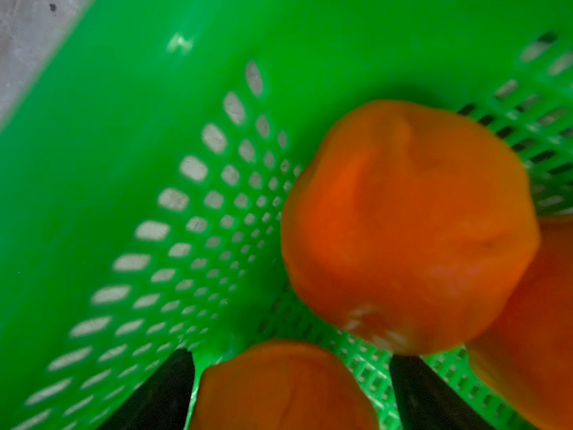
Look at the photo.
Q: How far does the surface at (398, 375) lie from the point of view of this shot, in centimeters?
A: That's 8.5 centimeters.
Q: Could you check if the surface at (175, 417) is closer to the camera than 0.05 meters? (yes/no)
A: no
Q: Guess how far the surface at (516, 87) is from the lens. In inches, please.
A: It's about 2.6 inches away.
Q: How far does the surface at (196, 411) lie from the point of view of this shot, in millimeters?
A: Its depth is about 83 millimeters.
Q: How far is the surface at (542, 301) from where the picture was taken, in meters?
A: 0.067 meters, roughly.
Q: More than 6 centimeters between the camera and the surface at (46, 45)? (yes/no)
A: yes
